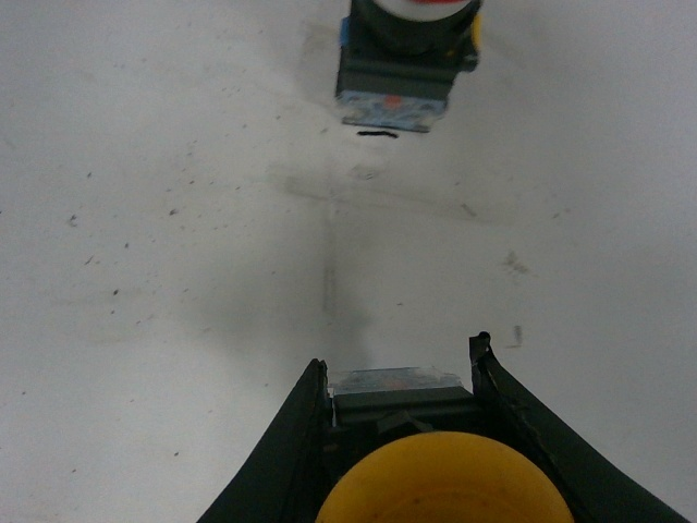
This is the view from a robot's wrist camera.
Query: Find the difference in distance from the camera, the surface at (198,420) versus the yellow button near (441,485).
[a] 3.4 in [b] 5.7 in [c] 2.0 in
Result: a
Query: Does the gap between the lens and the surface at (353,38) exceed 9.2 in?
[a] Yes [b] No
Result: b
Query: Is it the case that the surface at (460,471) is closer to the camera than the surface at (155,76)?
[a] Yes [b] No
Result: a
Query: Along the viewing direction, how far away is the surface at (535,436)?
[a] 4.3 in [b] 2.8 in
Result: b
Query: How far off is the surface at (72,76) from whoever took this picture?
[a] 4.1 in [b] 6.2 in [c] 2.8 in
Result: b
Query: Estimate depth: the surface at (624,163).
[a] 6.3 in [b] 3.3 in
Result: a
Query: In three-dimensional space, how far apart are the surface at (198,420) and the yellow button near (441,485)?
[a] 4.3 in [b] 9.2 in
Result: a
